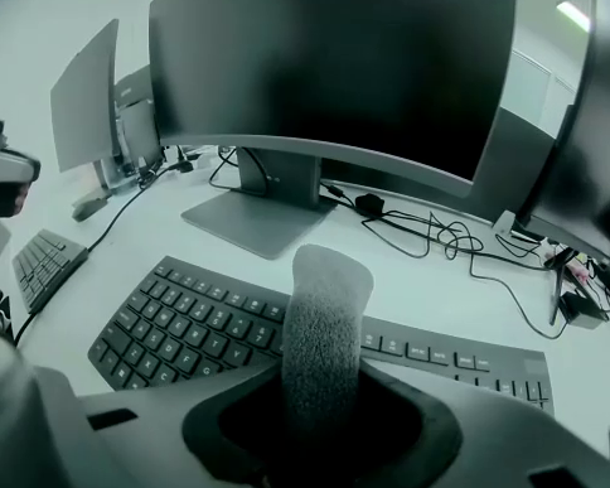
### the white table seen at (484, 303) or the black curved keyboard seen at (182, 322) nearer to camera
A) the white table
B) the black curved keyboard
B)

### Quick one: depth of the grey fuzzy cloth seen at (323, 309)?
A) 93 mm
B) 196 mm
A)

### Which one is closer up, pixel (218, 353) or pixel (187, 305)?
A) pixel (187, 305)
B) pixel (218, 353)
B)

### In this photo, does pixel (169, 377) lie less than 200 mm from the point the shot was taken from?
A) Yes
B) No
A)

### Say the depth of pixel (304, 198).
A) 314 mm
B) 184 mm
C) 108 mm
A)

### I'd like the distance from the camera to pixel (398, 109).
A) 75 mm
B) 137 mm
B)

